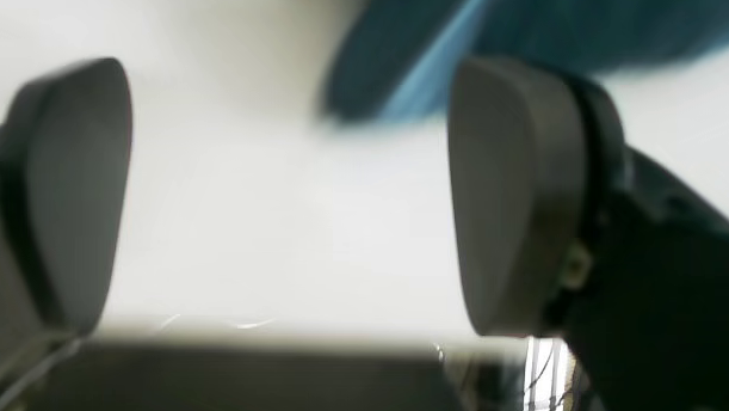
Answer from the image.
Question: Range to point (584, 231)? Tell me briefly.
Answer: Relative to the camera, point (584, 231) sits at a depth of 8.6 centimetres.

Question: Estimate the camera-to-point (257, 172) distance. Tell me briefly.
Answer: In this image, the depth of point (257, 172) is roughly 16.3 centimetres.

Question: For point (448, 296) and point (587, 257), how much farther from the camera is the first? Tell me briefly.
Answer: The depth gap between point (587, 257) and the farther point (448, 296) is 8.7 centimetres.

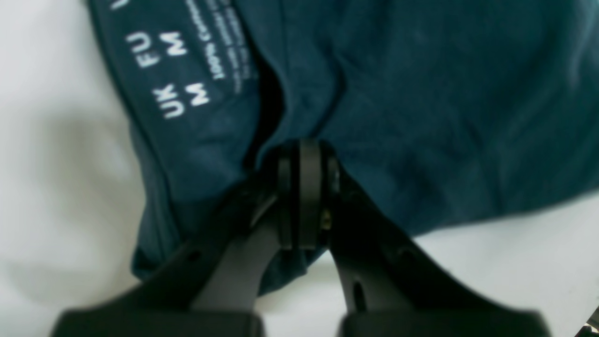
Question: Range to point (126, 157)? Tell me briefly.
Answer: Relative to the camera, point (126, 157) sits at a depth of 11.3 centimetres.

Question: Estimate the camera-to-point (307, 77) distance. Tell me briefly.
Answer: In this image, the depth of point (307, 77) is roughly 11.7 centimetres.

